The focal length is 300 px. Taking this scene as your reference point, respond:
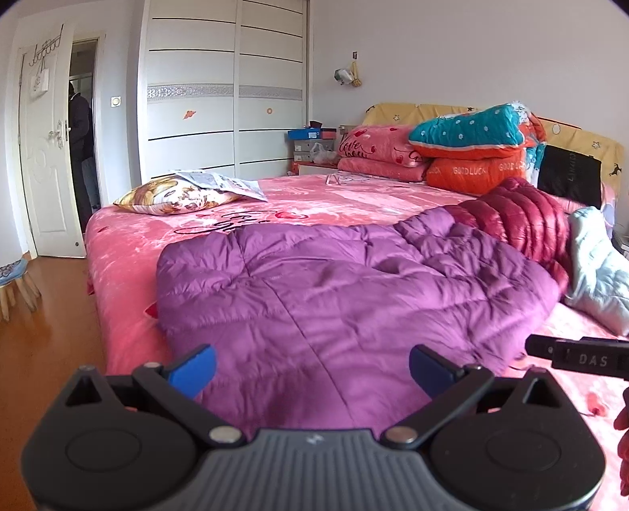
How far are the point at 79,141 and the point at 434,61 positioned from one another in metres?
2.706

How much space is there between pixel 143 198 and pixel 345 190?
0.773m

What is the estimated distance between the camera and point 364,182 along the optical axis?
146.3cm

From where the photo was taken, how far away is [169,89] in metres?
1.824

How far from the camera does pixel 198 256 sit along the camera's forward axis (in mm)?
319

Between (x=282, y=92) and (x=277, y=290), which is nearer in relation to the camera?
(x=277, y=290)

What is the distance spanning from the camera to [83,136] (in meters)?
1.721

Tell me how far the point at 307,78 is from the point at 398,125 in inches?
54.21

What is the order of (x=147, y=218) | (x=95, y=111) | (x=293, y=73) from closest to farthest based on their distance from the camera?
(x=147, y=218) → (x=95, y=111) → (x=293, y=73)

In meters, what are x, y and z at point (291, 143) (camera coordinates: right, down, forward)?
(-0.218, -1.059, 2.701)

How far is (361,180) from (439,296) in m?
1.330

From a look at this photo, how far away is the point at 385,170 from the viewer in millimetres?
1634

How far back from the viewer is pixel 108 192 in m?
2.078

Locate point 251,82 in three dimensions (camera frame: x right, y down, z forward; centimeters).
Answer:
(-53.3, -148.7, 221.9)

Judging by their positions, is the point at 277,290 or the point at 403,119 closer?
the point at 277,290

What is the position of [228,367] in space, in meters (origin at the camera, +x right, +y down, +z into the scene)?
(-0.064, 0.083, 0.205)

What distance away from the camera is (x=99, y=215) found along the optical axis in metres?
0.896

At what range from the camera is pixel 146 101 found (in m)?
1.746

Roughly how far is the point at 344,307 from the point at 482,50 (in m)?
2.040

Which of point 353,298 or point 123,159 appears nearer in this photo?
point 353,298

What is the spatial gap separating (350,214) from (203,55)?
206.6cm

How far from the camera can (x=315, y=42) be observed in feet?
7.549

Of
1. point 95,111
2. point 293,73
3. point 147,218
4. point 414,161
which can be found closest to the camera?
point 147,218
